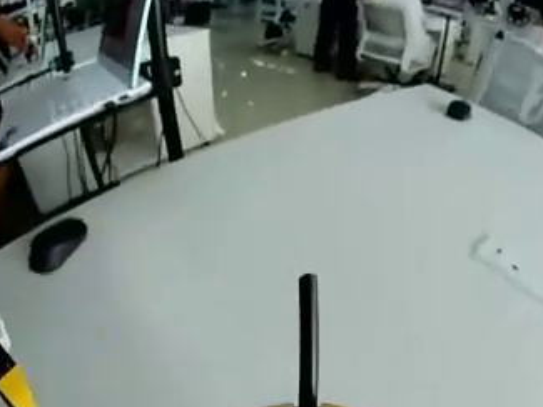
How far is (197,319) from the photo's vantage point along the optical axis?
0.342m

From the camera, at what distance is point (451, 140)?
672 millimetres

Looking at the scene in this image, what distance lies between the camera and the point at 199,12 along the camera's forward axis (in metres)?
4.731

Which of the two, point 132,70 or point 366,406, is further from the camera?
point 132,70

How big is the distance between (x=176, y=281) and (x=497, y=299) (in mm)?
376

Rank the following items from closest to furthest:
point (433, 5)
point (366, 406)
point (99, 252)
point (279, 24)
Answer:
point (366, 406) → point (99, 252) → point (433, 5) → point (279, 24)

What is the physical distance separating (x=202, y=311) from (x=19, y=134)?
1.234ft

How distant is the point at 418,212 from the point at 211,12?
539.7cm

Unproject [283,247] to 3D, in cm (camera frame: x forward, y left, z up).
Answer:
(42.6, -1.4, -5.3)

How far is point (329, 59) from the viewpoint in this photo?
10.872ft

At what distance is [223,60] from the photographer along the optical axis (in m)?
3.808

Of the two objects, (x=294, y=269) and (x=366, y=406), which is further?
(x=294, y=269)

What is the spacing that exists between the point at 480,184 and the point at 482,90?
600mm

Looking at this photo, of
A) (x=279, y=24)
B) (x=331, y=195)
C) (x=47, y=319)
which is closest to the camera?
(x=47, y=319)

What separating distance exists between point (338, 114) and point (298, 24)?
3.478 m

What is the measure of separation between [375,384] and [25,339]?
377mm

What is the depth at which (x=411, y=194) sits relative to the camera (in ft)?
1.680

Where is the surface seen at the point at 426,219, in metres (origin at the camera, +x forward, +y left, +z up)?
(0.465, -0.218, -0.020)

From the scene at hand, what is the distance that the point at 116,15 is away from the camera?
548 millimetres

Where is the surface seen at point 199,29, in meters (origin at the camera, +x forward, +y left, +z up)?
(1.801, 0.413, 0.988)

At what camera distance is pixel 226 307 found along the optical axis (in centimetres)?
35.4

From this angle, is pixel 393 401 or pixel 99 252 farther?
pixel 99 252

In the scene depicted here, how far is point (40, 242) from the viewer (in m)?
0.392
